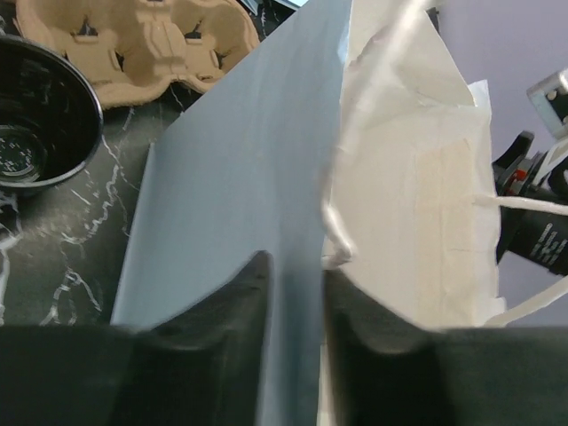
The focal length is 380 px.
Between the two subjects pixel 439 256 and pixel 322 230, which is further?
pixel 439 256

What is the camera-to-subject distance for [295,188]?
15.1cm

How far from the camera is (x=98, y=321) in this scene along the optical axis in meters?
0.320

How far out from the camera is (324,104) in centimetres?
14.8

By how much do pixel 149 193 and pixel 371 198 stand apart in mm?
189

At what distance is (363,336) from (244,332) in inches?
1.10

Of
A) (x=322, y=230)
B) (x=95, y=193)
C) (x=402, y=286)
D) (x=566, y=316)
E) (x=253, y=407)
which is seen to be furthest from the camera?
(x=566, y=316)

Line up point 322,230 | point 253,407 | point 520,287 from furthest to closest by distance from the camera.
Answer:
point 520,287 → point 322,230 → point 253,407

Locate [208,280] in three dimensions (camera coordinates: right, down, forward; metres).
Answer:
(-0.040, 0.035, 0.203)

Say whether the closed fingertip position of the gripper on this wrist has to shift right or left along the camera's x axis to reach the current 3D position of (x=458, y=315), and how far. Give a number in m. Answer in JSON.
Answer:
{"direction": "right", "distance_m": 0.094}

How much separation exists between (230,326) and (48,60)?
0.779 ft

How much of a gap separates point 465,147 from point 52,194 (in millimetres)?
310

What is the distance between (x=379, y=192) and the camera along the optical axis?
0.833 ft

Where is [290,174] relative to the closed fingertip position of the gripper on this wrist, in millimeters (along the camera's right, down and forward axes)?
(-1, -35, 8)

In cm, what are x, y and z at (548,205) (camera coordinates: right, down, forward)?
(18.3, -0.5, 25.5)

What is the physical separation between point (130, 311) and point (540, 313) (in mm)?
699

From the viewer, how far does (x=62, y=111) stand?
27.0 centimetres

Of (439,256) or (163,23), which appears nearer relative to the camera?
(439,256)

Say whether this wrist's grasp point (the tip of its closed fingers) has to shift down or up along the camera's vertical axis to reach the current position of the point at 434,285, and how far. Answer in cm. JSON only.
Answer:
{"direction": "down", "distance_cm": 2.4}

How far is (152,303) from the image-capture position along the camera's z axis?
26.5 cm

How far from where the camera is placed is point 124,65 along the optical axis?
35.7 cm

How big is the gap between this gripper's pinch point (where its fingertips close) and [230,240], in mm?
52

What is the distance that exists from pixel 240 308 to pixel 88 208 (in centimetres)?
28.6

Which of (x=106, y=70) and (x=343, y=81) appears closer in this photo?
(x=343, y=81)

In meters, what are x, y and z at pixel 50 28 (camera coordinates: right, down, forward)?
(-0.189, -0.149, 0.317)

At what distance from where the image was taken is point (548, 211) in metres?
0.260

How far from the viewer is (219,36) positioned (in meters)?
0.420
